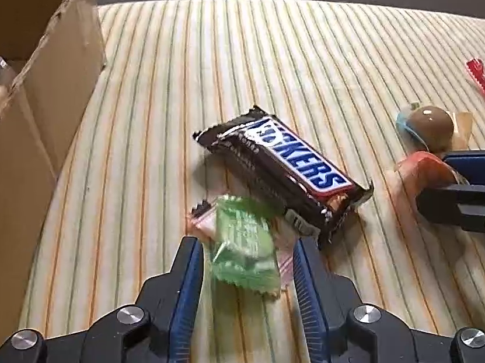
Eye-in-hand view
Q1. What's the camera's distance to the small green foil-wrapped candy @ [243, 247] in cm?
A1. 12.3 cm.

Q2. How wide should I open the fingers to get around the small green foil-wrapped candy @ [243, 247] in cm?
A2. 2.2 cm.

